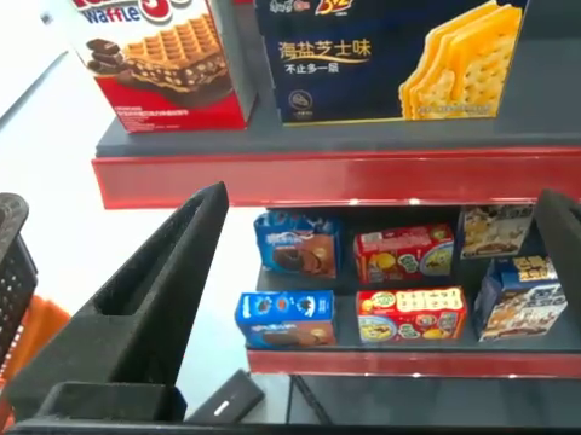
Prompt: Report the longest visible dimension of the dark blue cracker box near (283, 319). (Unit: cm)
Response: Around 12.4 centimetres long.

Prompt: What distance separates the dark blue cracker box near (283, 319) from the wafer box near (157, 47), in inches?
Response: Approximately 13.9 inches.

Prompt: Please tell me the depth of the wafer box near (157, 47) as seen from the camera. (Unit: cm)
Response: 23.5 centimetres, roughly.

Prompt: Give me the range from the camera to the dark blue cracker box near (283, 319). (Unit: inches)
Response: It's roughly 19.8 inches from the lens.

